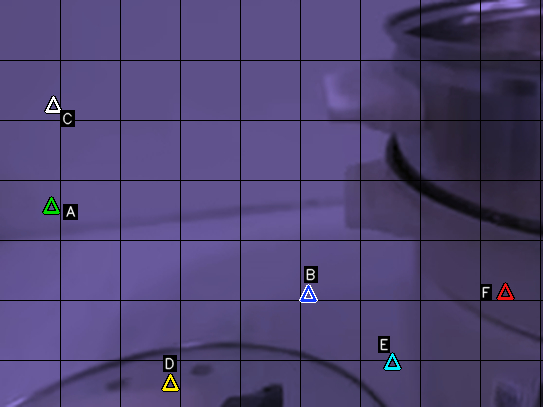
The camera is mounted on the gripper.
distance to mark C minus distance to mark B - 14.4 centimetres
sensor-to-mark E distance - 42.4 centimetres
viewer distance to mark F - 27.9 centimetres
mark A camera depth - 71.1 centimetres
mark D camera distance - 42.5 centimetres
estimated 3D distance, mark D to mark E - 14.7 centimetres
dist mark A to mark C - 10.7 centimetres
